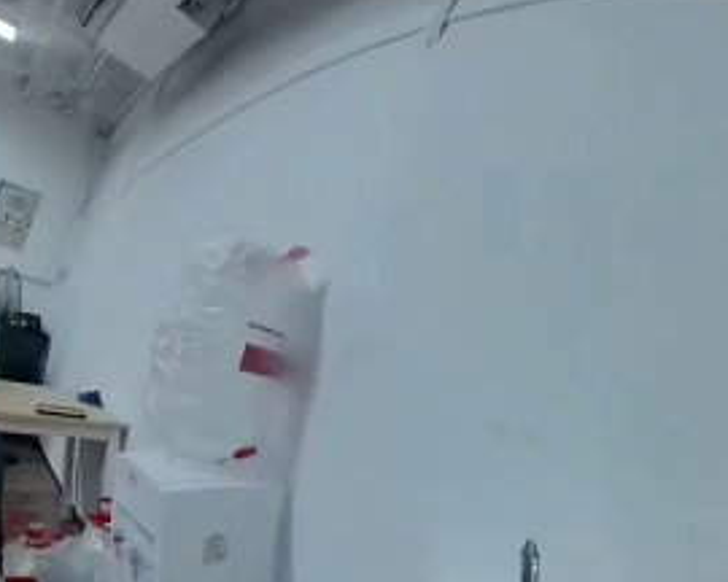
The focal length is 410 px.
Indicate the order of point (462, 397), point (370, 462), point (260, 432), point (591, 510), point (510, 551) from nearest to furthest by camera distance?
point (591, 510)
point (510, 551)
point (462, 397)
point (370, 462)
point (260, 432)

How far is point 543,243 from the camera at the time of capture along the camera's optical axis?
703mm

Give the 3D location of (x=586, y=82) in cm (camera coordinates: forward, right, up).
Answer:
(79.8, 42.5, 47.9)

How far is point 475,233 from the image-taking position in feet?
2.675

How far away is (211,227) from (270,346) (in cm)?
91.1

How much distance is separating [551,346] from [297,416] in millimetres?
619

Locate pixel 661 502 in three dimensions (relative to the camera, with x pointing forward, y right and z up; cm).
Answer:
(40.0, 39.6, -27.7)

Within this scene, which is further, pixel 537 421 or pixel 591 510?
pixel 537 421

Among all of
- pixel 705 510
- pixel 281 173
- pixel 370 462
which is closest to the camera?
pixel 705 510

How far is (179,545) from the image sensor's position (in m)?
0.723

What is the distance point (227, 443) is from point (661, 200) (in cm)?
97.7

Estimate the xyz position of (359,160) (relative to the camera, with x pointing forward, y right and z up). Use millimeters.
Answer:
(1184, -20, 352)

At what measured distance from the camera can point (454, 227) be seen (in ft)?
2.820

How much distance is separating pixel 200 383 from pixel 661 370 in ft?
2.872

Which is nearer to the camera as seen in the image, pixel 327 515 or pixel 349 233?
pixel 327 515

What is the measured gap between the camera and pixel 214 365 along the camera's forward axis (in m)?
0.895

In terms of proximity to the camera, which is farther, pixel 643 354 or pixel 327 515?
pixel 327 515

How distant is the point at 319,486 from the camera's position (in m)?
0.860

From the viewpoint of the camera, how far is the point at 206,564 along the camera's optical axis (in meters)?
0.752

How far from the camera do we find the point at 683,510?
1.232ft

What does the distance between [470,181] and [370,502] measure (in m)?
0.693

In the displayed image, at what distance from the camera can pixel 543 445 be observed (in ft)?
1.830

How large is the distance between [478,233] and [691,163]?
0.416 metres
